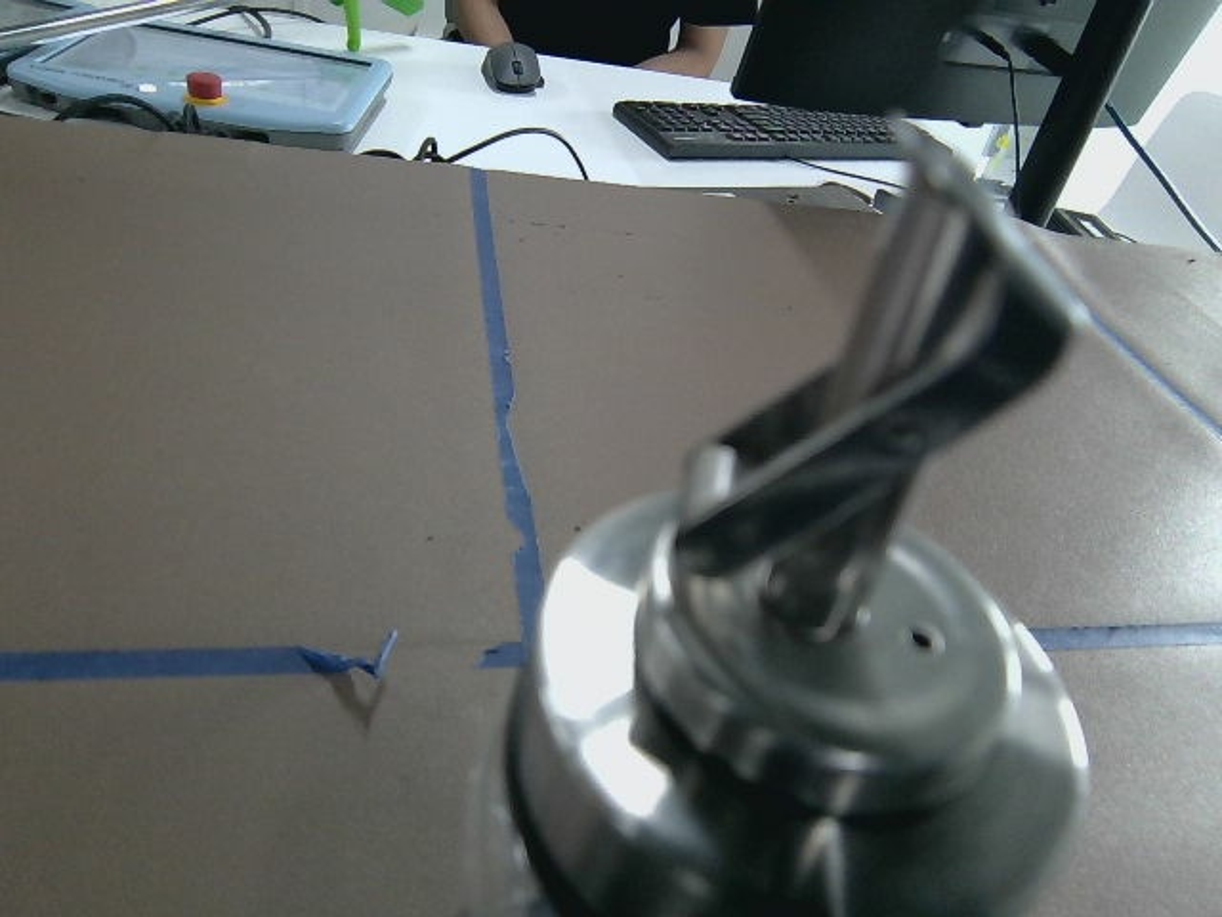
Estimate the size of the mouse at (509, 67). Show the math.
True span ≈ 6.8 cm
Edge pixels: (482, 67), (537, 67)
Apparent span = 537 − 482 = 55 px
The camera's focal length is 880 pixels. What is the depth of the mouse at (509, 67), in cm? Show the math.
Distance from the camera = focal length × true span / apparent span = 880 × 6.8 / 55 = 108.8 cm
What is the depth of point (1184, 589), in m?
0.375
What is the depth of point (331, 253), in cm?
46.4
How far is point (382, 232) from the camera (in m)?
0.492
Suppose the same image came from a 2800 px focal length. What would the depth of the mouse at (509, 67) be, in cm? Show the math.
Distance from the camera = focal length × true span / apparent span = 2800 × 6.8 / 55 = 346.2 cm
